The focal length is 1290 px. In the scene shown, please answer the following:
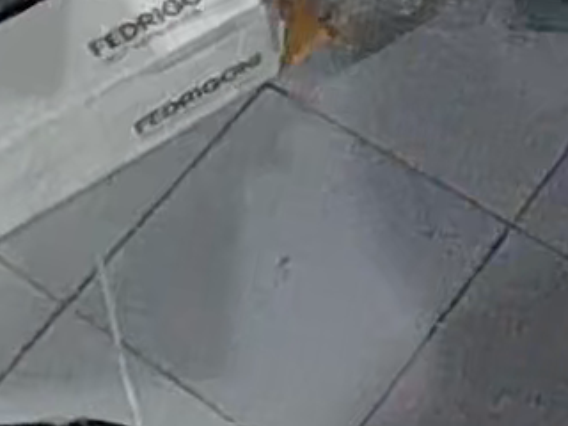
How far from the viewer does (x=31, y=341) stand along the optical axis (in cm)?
162.7

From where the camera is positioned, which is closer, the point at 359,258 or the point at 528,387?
the point at 528,387

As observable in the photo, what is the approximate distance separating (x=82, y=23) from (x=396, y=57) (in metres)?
0.41

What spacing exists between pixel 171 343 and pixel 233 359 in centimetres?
7.9

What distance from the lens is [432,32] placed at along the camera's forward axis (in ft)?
5.61

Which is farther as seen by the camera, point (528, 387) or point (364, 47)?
point (364, 47)

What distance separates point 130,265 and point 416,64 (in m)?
0.46

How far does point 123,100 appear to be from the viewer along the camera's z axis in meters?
1.66

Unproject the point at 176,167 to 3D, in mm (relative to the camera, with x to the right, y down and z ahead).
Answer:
(-137, -59, 1702)

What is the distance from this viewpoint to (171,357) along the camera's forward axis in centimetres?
162.0

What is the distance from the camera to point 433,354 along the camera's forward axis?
1556 mm

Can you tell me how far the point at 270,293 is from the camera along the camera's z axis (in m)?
1.68

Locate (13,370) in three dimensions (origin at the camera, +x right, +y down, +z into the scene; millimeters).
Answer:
(-322, 188, 1613)

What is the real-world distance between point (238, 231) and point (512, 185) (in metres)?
0.38

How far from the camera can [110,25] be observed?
1634 millimetres

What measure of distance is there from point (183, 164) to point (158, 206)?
0.06 metres

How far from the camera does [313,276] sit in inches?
66.82

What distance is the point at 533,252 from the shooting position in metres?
1.65

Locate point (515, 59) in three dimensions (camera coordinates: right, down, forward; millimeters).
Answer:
(315, -209, 1727)

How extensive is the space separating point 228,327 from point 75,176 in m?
0.27
